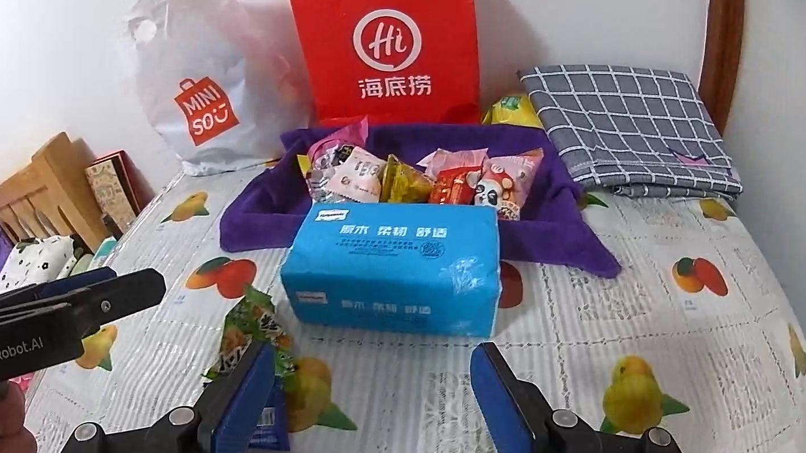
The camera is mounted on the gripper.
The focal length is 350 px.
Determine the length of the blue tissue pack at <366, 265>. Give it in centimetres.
Roughly 15.1 cm.

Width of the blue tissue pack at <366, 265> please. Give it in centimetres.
Roughly 9.9 cm.

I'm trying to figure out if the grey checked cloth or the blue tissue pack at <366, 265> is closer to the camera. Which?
The blue tissue pack.

